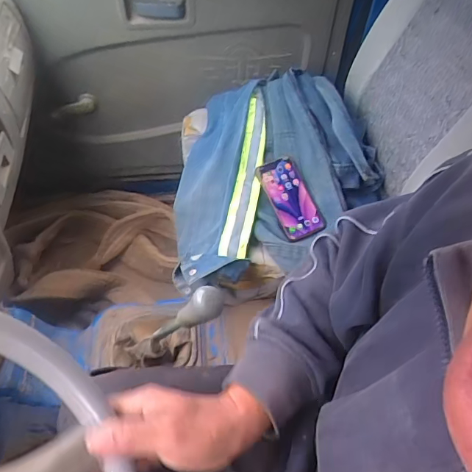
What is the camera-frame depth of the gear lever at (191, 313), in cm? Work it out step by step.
Opposite edges: (212, 286), (157, 342)
True size across the view: about 11.7 cm
Size in the image = sqrt((212 - 157)^2 + (342 - 286)^2) = 78 px
Focal length: about 450 px
Distance from the camera = focal length * true size / size in the image = 450 * 11.7 / 78 = 67.5 cm
